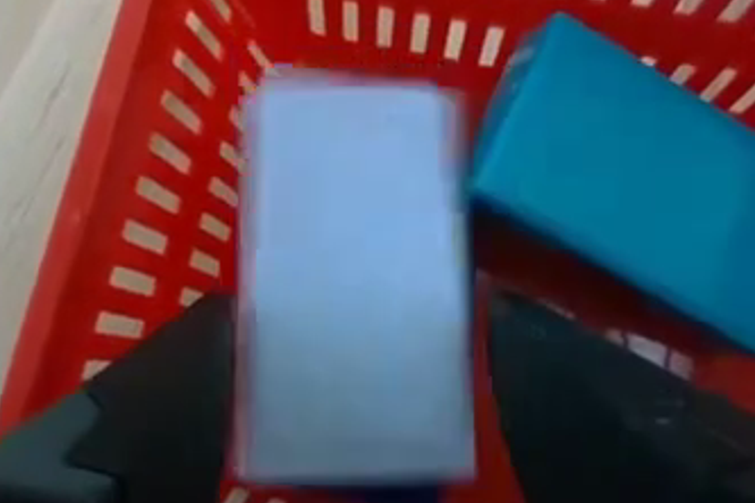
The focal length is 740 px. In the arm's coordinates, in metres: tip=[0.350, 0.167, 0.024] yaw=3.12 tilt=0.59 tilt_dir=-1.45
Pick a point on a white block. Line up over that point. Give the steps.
White block: pixel (357, 277)
Where the gripper would land: (366, 320)
Offset right in the image: about -0.001 m
Offset up in the image: about 0.006 m
Image right, in the arm's axes = (cos(yaw), sin(yaw)) = (cos(3.12), sin(3.12)) = (-1.000, 0.022)
Image up, in the arm's axes = (-sin(yaw), cos(yaw)) = (-0.022, -1.000)
Move = offset right * image right + offset up * image up = -0.001 * (-1.000, 0.022) + 0.006 * (-0.022, -1.000) = (0.001, -0.006) m
Target = tip + move = (0.350, 0.167) + (0.001, -0.006) = (0.351, 0.161) m
Length of the move = sqrt(0.001^2 + (-0.006)^2) = 0.006 m
Already lined up (within 0.02 m)? 0.006 < 0.02, so yes
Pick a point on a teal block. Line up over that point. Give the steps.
Teal block: pixel (656, 186)
Where the gripper would land: (366, 320)
Offset right in the image: about 0.048 m
Offset up in the image: about 0.022 m
Image right, in the arm's axes = (cos(yaw), sin(yaw)) = (cos(3.12), sin(3.12)) = (-1.000, 0.022)
Image up, in the arm's axes = (-sin(yaw), cos(yaw)) = (-0.022, -1.000)
Move = offset right * image right + offset up * image up = 0.048 * (-1.000, 0.022) + 0.022 * (-0.022, -1.000) = (-0.048, -0.021) m
Target = tip + move = (0.350, 0.167) + (-0.048, -0.021) = (0.302, 0.146) m
Length of the move = sqrt((-0.048)^2 + (-0.021)^2) = 0.052 m
Already lined up (within 0.02 m)? 0.052 >= 0.02, so no
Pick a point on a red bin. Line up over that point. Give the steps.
Red bin: pixel (134, 232)
Where the gripper would land: (366, 320)
Offset right in the image: about -0.034 m
Offset up in the image: about 0.013 m
Image right, in the arm's axes = (cos(yaw), sin(yaw)) = (cos(3.12), sin(3.12)) = (-1.000, 0.022)
Image up, in the arm's axes = (-sin(yaw), cos(yaw)) = (-0.022, -1.000)
Move = offset right * image right + offset up * image up = -0.034 * (-1.000, 0.022) + 0.013 * (-0.022, -1.000) = (0.034, -0.014) m
Target = tip + move = (0.350, 0.167) + (0.034, -0.014) = (0.384, 0.153) m
Length of the move = sqrt(0.034^2 + (-0.014)^2) = 0.037 m
Already lined up (within 0.02 m)? 0.037 >= 0.02, so no
